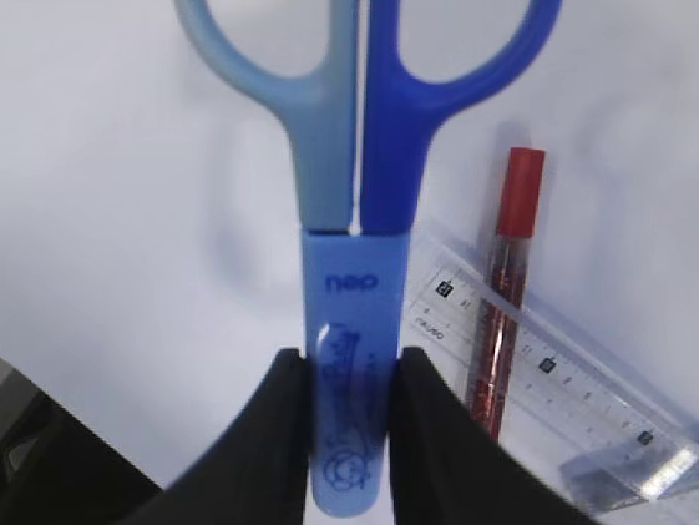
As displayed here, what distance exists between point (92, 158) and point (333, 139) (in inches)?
6.65

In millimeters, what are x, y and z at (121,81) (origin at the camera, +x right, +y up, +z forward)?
(-83, 66, 222)

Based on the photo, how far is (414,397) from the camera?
0.316 feet

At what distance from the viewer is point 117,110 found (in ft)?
0.736

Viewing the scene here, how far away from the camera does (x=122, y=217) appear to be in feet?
0.768

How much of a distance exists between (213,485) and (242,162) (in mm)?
169

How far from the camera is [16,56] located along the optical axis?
220 mm

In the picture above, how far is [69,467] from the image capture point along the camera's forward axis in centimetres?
53.7

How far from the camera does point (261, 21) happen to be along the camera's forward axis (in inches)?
8.52

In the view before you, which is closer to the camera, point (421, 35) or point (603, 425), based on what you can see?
point (421, 35)

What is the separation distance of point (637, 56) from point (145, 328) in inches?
8.34

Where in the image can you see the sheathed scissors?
(358, 186)

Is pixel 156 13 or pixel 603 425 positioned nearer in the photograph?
pixel 156 13

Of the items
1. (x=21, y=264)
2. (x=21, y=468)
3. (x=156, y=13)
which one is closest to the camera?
(x=156, y=13)

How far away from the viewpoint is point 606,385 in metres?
0.239

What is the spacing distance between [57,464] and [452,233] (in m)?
0.453

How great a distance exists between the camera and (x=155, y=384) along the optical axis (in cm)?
25.1

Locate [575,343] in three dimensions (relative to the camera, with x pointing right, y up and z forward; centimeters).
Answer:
(9.0, -3.2, 24.7)
